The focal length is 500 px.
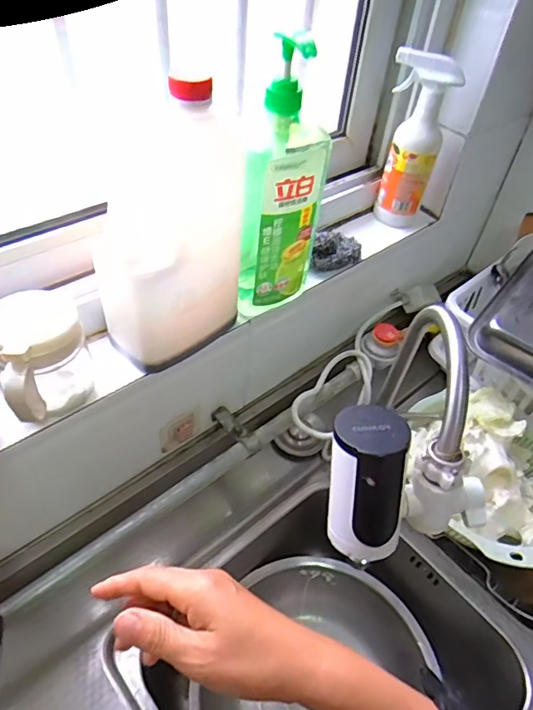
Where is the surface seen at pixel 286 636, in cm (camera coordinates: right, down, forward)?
(1.2, 17.4, 30.7)

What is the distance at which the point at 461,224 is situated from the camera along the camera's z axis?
989mm

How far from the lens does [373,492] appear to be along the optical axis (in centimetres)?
42.0

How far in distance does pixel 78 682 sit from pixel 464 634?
0.50 meters

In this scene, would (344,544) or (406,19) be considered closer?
(344,544)

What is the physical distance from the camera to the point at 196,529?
0.78 m

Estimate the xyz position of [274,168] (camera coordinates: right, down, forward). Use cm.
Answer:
(0.8, -19.1, 50.5)

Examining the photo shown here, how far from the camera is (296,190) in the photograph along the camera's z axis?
1.750 feet

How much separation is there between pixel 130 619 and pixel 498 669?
22.69 inches

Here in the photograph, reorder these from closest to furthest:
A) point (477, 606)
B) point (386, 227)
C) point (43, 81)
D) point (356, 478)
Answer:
1. point (356, 478)
2. point (43, 81)
3. point (477, 606)
4. point (386, 227)

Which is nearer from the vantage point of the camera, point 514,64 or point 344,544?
point 344,544

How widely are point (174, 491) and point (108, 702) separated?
229 millimetres

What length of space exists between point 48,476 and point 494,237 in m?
0.97

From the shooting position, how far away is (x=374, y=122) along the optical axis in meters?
0.86

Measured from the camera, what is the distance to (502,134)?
928 millimetres

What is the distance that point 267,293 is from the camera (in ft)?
2.01

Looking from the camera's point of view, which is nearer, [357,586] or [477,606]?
[477,606]

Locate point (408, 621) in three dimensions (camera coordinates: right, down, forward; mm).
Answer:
(210, 392, 730)

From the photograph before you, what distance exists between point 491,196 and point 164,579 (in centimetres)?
94.1

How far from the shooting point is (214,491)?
80.6 centimetres

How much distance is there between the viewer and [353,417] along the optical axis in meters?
0.44

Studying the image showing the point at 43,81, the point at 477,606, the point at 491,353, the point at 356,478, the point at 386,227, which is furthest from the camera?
the point at 386,227

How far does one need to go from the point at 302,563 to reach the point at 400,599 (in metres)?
0.15
